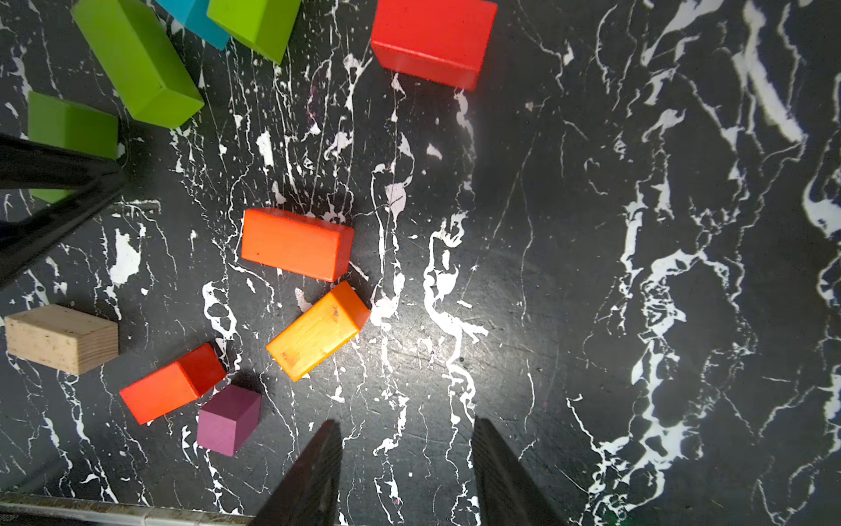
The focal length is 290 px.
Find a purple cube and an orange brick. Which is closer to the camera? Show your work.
Purple cube: pixel (228, 421), depth ≈ 20.7 cm
Orange brick: pixel (318, 329), depth ≈ 18.4 cm
Compare the depths: 18.4 < 20.7
Answer: orange brick
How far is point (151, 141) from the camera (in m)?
0.20
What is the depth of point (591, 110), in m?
0.17
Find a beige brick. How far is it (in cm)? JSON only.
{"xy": [62, 338], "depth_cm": 21.1}
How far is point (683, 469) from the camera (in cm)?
20.4
